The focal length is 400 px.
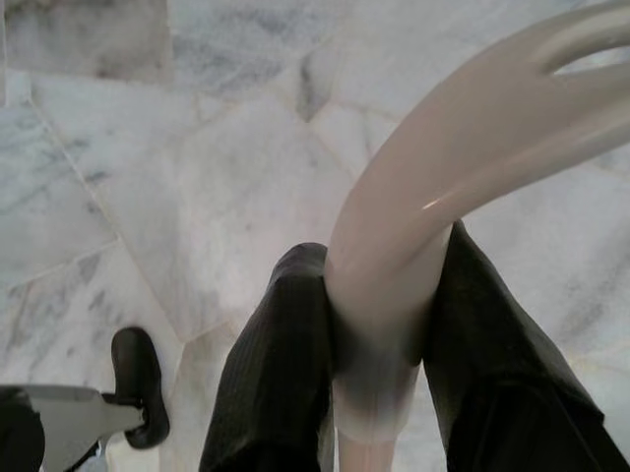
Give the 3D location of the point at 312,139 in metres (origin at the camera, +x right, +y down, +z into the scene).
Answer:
(-0.006, -0.157, 0.682)

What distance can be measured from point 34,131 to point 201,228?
1.177ft

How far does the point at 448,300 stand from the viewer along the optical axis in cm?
7.0

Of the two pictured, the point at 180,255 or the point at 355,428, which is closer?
the point at 355,428

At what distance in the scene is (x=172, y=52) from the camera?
2.326 feet

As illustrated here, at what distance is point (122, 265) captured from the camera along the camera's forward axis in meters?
0.689

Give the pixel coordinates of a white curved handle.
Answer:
(464, 147)

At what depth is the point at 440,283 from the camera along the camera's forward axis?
72 millimetres

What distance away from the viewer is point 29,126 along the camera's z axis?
28.28 inches

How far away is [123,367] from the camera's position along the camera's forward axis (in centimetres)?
64.4

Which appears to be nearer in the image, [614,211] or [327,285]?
[327,285]

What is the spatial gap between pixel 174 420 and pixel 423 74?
719 mm

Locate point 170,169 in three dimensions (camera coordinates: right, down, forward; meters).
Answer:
(-0.253, -0.107, 0.693)

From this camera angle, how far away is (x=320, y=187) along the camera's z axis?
0.675 m

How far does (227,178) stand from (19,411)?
1.391ft

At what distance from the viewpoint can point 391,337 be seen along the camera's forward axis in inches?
2.81

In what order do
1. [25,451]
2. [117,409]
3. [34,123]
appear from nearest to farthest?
[25,451] < [117,409] < [34,123]

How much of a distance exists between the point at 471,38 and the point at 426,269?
74.4 centimetres
